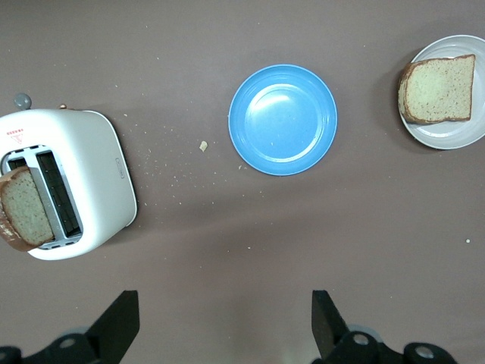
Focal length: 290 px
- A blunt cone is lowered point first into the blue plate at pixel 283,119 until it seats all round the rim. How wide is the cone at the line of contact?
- 19 cm
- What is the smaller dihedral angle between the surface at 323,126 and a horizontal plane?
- 17°
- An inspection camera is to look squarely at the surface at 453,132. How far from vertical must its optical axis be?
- 9°
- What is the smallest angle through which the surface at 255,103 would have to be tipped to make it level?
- 8°
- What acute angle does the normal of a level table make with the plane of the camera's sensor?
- 80°
